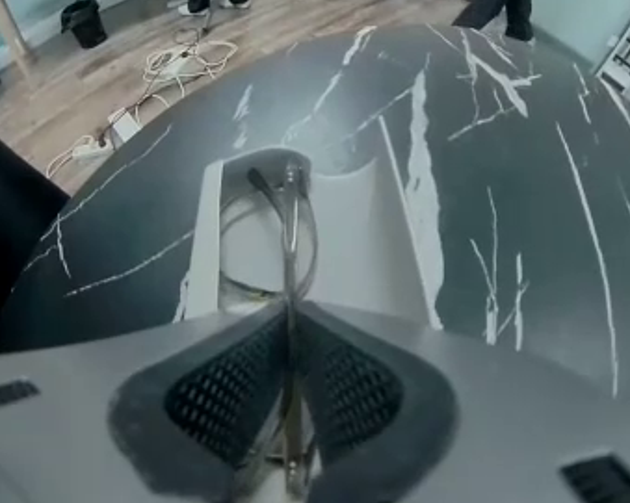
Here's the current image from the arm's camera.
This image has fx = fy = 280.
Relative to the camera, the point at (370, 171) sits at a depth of 16.9cm.
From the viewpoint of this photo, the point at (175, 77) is 106.6cm away.
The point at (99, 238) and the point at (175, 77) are 135.3cm apart.
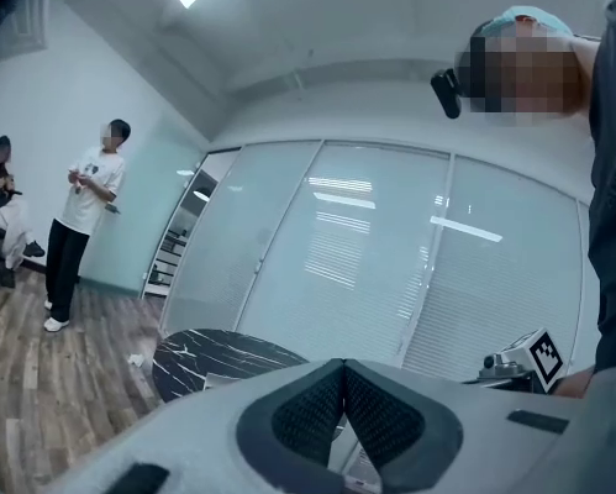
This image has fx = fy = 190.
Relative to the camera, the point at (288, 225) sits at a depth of 140.8cm.
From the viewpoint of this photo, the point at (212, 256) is 166.0cm away.
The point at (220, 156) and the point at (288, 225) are 200.0cm apart.
